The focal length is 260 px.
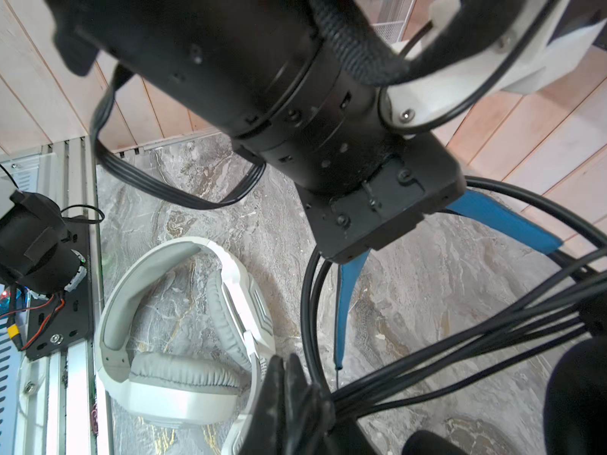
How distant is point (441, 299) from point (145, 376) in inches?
15.28

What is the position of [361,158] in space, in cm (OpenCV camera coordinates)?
(2.3, -2.7, 10.8)

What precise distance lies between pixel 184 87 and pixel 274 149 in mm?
34

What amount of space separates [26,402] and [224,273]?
25.9 centimetres

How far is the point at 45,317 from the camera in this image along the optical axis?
0.306 meters

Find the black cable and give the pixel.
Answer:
(449, 346)

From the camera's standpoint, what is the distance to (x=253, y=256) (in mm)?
401

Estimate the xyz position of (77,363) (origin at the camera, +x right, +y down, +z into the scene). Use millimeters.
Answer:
(-280, 157, 295)

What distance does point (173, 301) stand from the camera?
0.348 metres

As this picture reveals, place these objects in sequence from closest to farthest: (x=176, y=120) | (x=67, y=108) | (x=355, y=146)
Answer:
(x=355, y=146)
(x=67, y=108)
(x=176, y=120)

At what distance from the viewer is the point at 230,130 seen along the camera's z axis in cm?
8.7

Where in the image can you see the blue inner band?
(504, 220)

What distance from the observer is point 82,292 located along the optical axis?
33.0 centimetres

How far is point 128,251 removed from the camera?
0.380 meters

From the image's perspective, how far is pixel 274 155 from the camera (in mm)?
97

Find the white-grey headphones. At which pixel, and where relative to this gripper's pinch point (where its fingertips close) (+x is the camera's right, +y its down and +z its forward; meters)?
(181, 378), offset (-0.098, 0.075, 0.122)

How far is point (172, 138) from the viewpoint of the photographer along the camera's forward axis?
598 mm

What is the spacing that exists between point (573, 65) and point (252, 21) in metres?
0.146

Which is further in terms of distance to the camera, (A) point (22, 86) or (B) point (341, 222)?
(A) point (22, 86)

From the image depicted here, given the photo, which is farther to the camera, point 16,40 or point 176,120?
point 176,120
